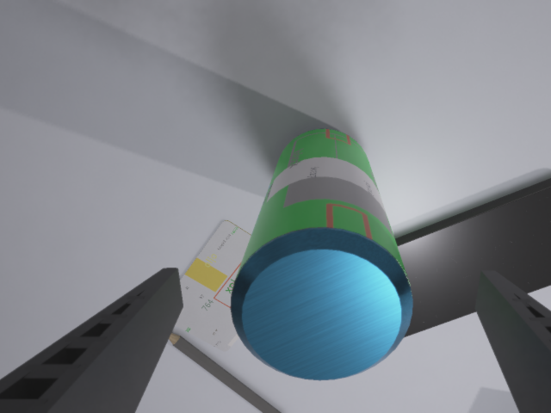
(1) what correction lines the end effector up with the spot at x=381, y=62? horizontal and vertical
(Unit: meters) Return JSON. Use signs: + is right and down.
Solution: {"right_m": 0.027, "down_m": -0.057}
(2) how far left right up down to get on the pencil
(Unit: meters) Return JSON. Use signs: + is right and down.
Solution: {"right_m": -0.076, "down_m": 0.146}
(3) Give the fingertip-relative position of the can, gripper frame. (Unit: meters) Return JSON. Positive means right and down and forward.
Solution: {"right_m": -0.002, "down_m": -0.012, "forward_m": -0.007}
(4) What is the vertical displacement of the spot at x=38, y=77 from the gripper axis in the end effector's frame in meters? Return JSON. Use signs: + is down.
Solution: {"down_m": -0.050}
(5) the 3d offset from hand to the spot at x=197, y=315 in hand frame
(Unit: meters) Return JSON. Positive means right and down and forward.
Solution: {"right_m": -0.089, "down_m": 0.101, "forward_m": 0.127}
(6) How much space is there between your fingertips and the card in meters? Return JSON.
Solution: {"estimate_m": 0.168}
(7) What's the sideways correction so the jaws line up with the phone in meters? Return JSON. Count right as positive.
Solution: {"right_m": 0.100}
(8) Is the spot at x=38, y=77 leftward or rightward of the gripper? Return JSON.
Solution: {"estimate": "left"}
